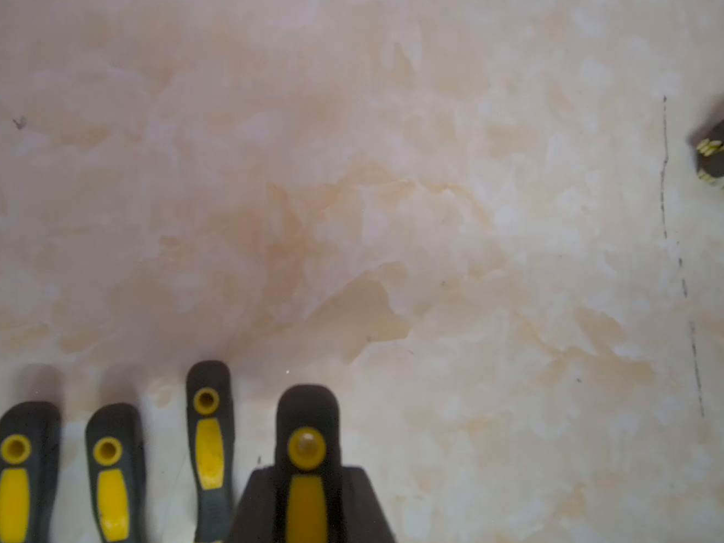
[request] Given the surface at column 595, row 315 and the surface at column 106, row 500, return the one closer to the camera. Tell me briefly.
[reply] The nearer one is the surface at column 106, row 500.
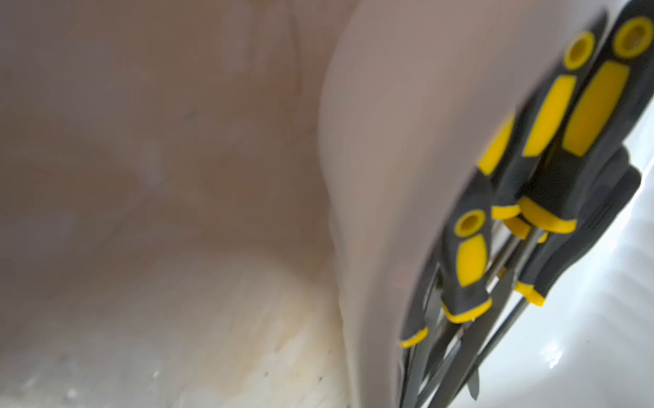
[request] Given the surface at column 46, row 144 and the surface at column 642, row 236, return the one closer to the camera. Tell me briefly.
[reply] The nearer one is the surface at column 46, row 144.
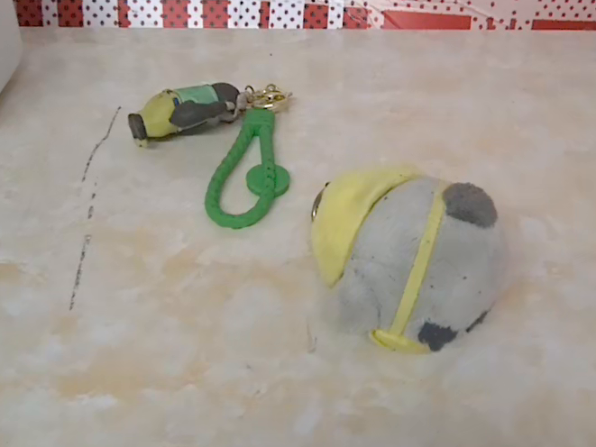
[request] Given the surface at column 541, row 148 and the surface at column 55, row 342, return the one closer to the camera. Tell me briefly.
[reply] The nearer one is the surface at column 55, row 342.
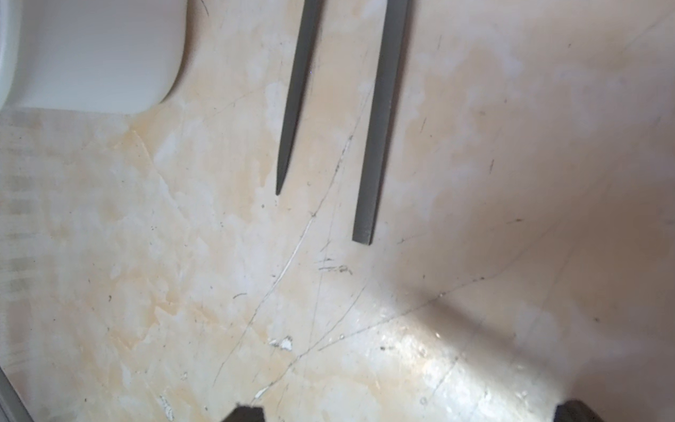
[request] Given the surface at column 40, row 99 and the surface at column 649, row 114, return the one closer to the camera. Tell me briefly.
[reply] The nearer one is the surface at column 649, row 114.
